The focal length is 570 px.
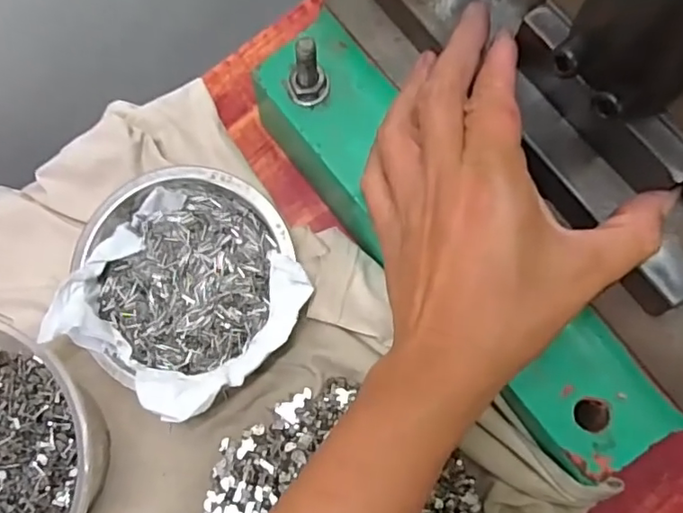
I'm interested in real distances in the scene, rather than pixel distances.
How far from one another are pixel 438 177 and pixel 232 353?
0.469 feet

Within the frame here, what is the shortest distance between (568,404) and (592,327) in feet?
0.116

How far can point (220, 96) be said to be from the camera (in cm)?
35.5

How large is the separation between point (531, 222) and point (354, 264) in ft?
0.358

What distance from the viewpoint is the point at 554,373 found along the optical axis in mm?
264

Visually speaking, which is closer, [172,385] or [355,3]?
[172,385]

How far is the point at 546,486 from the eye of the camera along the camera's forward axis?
0.268 m

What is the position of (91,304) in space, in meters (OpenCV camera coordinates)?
(-0.140, 0.027, 0.300)

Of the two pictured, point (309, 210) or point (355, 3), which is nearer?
point (355, 3)

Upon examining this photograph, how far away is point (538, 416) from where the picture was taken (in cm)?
26.2

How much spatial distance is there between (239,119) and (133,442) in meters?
0.202

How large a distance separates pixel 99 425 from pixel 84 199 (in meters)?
0.136

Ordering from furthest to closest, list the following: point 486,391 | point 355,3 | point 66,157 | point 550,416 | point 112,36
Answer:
1. point 112,36
2. point 66,157
3. point 355,3
4. point 550,416
5. point 486,391

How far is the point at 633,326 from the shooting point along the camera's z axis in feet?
0.846

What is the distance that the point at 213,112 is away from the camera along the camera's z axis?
0.344m

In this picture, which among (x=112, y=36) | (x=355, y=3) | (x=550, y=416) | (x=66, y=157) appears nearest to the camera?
(x=550, y=416)

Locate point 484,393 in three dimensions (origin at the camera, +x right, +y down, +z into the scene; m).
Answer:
(0.052, 0.052, 0.216)

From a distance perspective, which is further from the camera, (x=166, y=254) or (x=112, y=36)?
(x=112, y=36)

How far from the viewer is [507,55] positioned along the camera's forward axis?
24.8 centimetres

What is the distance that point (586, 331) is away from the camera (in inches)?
10.33

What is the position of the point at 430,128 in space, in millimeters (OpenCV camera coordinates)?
(34, -50, 241)

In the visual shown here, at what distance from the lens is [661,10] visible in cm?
19.2

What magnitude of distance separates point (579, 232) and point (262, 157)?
18.9 cm
